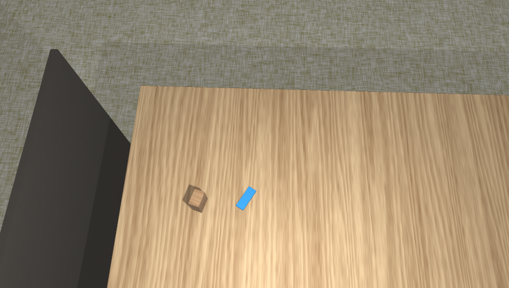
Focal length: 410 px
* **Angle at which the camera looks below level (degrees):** 68
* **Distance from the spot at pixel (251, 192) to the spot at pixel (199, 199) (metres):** 0.144
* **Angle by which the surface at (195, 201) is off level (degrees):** 0
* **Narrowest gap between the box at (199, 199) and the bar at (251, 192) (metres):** 0.078
